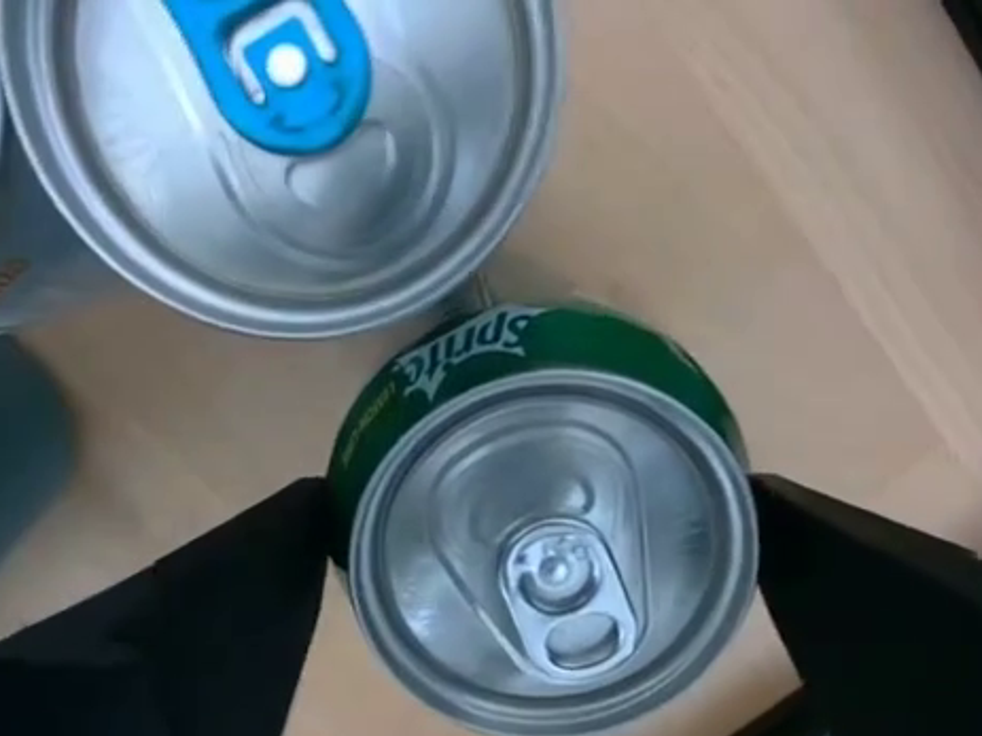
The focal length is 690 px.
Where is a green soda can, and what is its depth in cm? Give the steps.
Position in the image: (541, 495)
Endpoints: (351, 539), (752, 499)
Apparent size = sqrt((752 - 351)^2 + (539 - 499)^2) = 403 px
Physical size ≈ 5.2 cm
Distance = focal length * physical size / apparent size = 690 * 5.2 / 403 = 8.9 cm
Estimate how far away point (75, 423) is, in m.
0.207
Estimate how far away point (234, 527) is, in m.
0.085
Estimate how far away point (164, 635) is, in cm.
6.0
